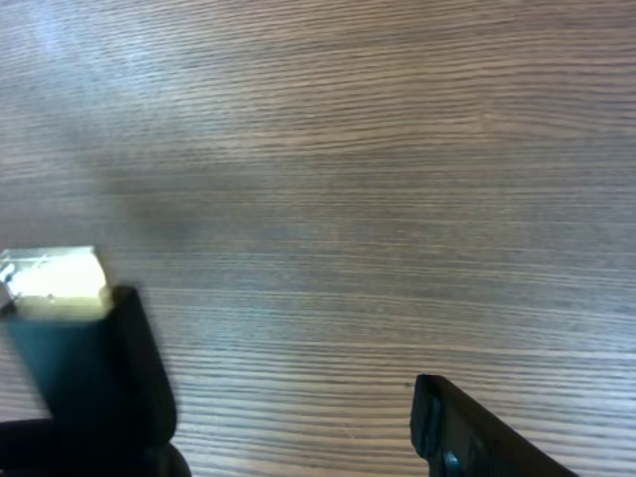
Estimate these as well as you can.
<question>The spot at column 269, row 345 — depth? I need it in mm. Leave out the unit.</question>
<answer>281</answer>
<question>How much deeper does the spot at column 555, row 365 sit in the image than the spot at column 582, row 35? I need it in mm. Leave out the unit.</question>
<answer>53</answer>
<question>what depth is the spot at column 395, row 367 at
I need it in mm. Leave out the unit.</question>
<answer>270</answer>
<question>Camera-to-spot at column 619, row 208 range? I need it in mm. Leave out the unit.</question>
<answer>218</answer>
